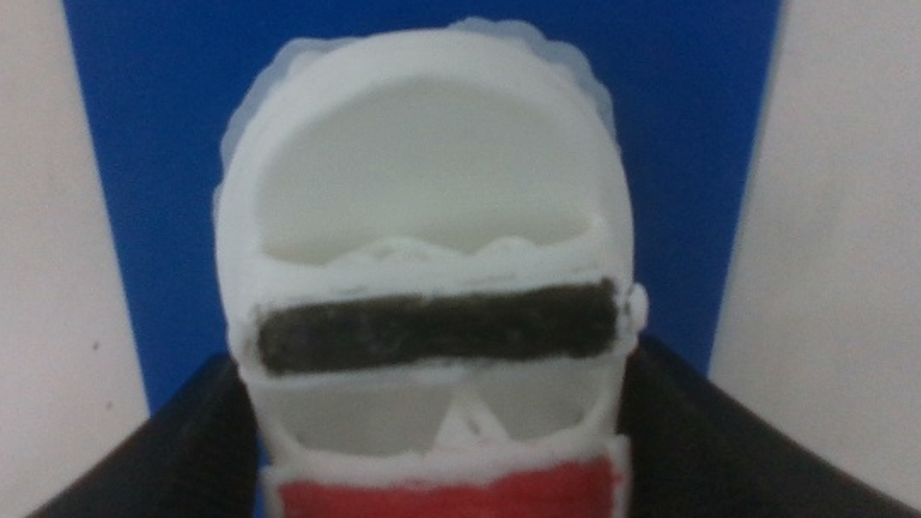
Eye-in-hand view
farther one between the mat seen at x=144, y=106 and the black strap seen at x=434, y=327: The mat
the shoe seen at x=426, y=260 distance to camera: 9.4 centimetres
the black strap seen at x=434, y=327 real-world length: 4.3 centimetres
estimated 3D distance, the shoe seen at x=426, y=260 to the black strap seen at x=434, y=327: 0.8 centimetres
